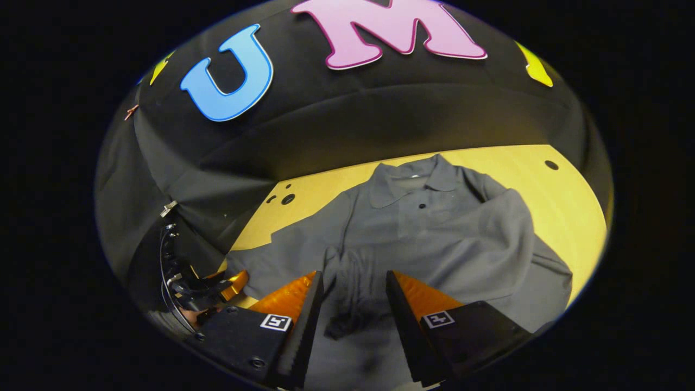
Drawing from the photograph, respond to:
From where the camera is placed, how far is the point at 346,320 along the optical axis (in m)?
0.207

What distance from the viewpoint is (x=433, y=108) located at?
0.325 m

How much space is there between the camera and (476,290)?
159 mm

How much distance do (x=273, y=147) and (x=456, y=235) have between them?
0.526 metres

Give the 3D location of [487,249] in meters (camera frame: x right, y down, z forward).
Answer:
(0.209, 0.084, 0.191)

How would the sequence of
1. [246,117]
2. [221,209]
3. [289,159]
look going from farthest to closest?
1. [221,209]
2. [289,159]
3. [246,117]

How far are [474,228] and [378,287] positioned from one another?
0.193 metres

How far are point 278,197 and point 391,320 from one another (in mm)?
541

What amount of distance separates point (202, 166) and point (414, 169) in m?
0.753

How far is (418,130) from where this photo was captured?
392 mm

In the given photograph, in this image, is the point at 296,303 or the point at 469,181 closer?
the point at 296,303

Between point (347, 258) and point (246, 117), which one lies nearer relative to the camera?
point (347, 258)

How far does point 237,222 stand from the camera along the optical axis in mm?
680

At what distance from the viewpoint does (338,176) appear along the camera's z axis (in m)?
0.537

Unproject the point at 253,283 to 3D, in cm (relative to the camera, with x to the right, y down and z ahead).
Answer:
(-21.3, 21.2, 30.5)

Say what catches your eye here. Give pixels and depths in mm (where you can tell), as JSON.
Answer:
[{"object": "worktop", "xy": [564, 201]}, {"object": "garment", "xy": [428, 239], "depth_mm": 272}]

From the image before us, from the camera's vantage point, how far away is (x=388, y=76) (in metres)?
0.268

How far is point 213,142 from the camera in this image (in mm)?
416
